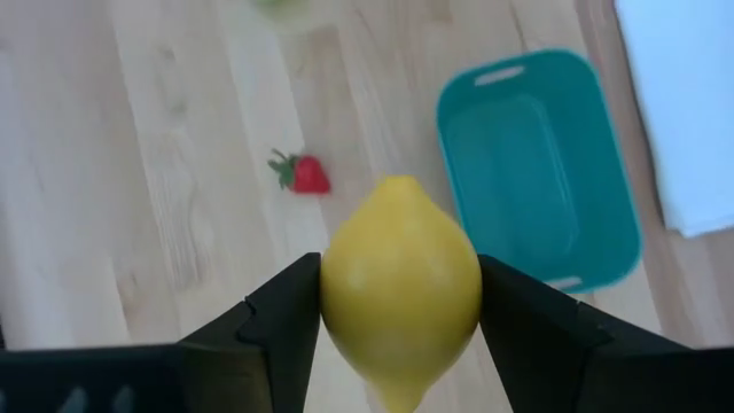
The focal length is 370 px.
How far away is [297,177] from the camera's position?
27.9cm

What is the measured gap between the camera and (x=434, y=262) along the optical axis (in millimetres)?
84

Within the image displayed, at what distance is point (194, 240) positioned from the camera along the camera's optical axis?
31.1 centimetres

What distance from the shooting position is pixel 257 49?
1.021 feet

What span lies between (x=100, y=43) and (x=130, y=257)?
0.190 meters

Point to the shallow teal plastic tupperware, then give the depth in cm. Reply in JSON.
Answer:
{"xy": [539, 166], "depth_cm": 28.6}

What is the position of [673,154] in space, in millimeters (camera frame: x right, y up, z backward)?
(225, 41, -271)

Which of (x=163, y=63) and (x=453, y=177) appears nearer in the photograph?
(x=453, y=177)

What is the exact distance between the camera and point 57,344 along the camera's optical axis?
31.8 cm

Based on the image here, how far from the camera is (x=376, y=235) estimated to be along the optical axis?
8.7 centimetres

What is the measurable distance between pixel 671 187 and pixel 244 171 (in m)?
0.329

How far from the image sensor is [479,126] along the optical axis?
0.954 feet

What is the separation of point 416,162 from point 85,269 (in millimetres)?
298

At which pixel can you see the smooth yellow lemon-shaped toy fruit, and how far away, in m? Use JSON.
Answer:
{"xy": [400, 301], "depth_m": 0.081}

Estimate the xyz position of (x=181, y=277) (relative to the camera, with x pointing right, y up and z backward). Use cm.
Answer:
(-15.9, -5.6, -31.1)

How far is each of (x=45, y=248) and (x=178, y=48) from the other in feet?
0.687

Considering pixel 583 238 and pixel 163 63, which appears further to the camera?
pixel 163 63

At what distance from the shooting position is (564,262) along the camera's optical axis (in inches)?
10.91

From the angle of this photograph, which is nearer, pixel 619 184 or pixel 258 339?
pixel 258 339
